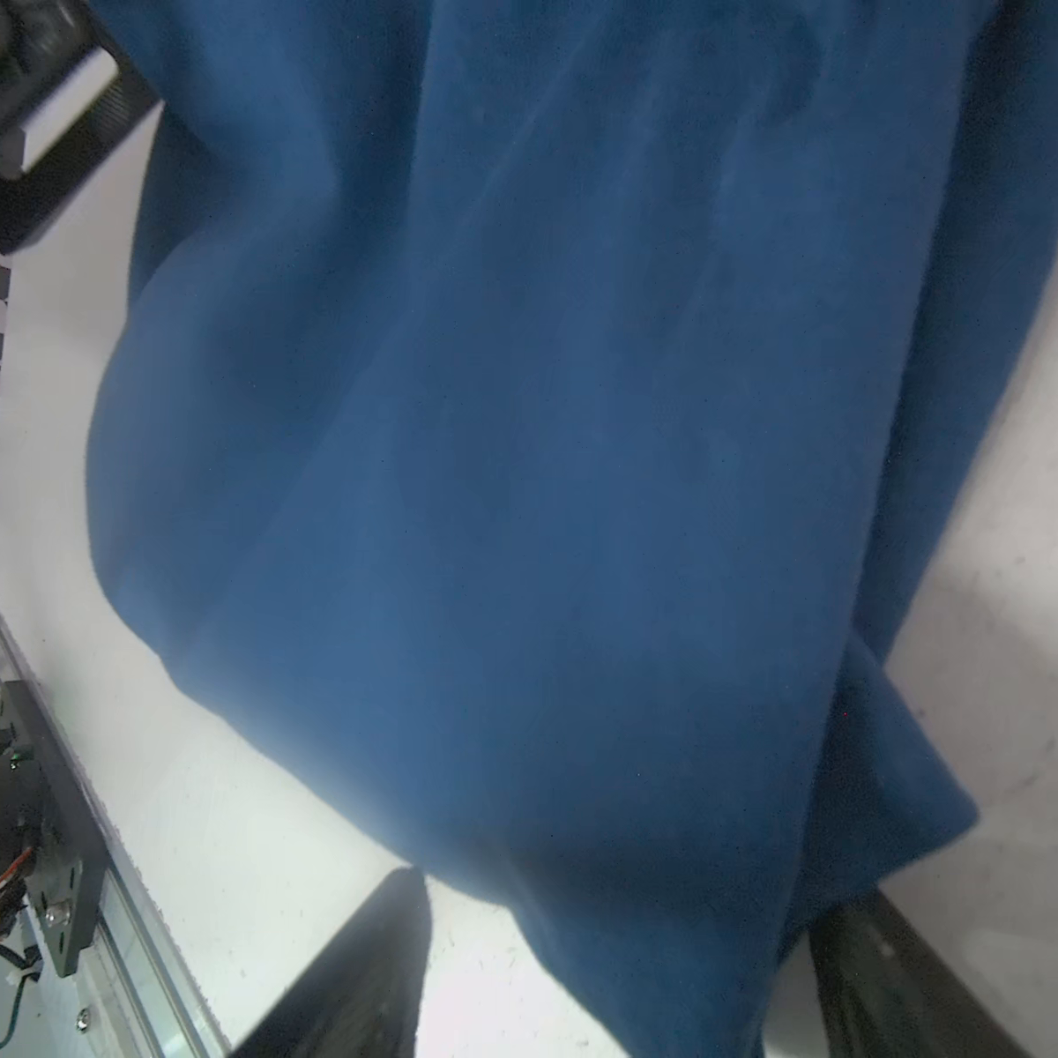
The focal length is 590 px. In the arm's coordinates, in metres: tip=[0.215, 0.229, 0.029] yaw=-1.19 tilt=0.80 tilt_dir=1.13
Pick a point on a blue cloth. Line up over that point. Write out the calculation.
Blue cloth: pixel (588, 284)
Where the gripper would land: (655, 836)
Error right in the picture ≈ 0.007 m (measured parallel to the ground, though from here the point appears left of the landing spot)
Error up in the picture ≈ 0.087 m
Picture right, in the arm's axes = (cos(yaw), sin(yaw)) = (cos(-1.19), sin(-1.19)) = (0.372, -0.928)
Picture up, in the arm's axes = (-sin(yaw), cos(yaw)) = (0.928, 0.372)
Move = error right × picture right + error up × picture up = 0.007 × (0.372, -0.928) + 0.087 × (0.928, 0.372) = (0.083, 0.026) m
New position = tip + move = (0.215, 0.229) + (0.083, 0.026) = (0.298, 0.255) m
Distance to move = √(0.083² + 0.026²) = 0.087 m
Lined up already (within 0.02 m)? 0.087 ≥ 0.02, so no
